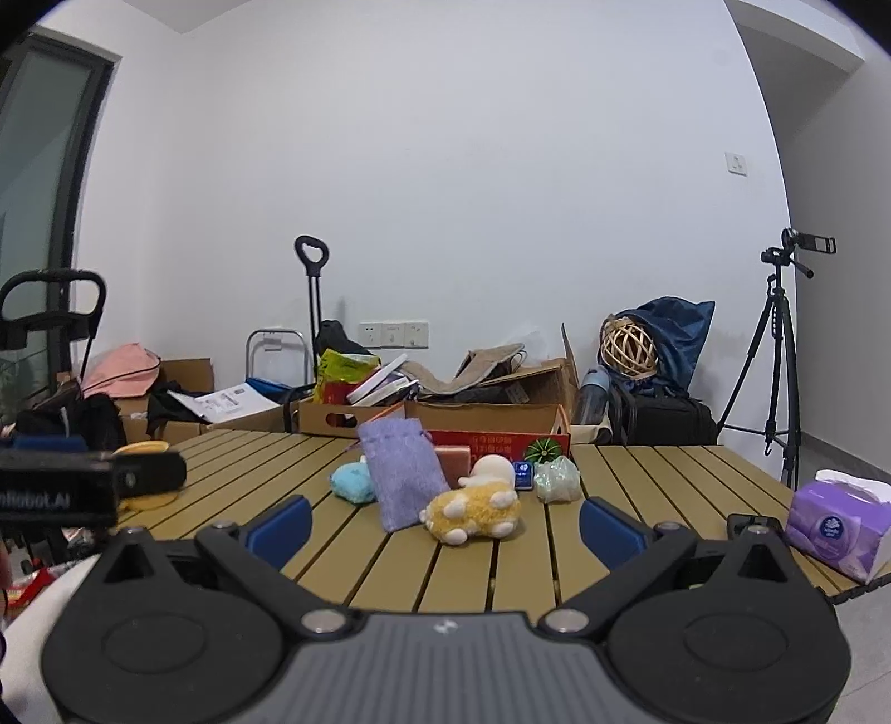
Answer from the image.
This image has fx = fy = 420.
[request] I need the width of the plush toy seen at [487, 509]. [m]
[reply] Maybe 0.052 metres.
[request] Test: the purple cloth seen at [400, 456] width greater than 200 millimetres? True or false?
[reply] false
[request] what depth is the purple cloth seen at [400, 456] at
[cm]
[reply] 49.4 centimetres from the camera.
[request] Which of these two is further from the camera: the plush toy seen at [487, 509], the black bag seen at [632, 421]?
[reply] Looks like the black bag.
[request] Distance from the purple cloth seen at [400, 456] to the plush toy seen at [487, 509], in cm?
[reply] Around 12.9 centimetres, point to point.
